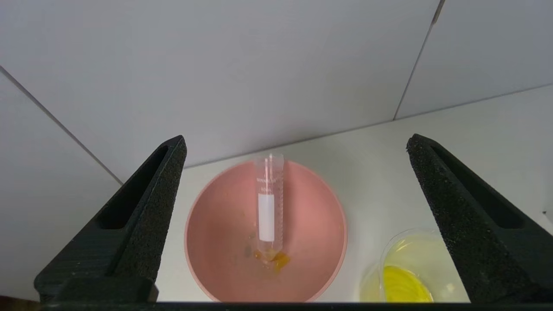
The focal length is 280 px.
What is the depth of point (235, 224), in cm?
31.5
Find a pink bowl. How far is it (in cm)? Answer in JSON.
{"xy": [341, 225], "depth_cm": 25.0}
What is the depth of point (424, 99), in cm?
39.6
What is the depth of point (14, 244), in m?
0.439
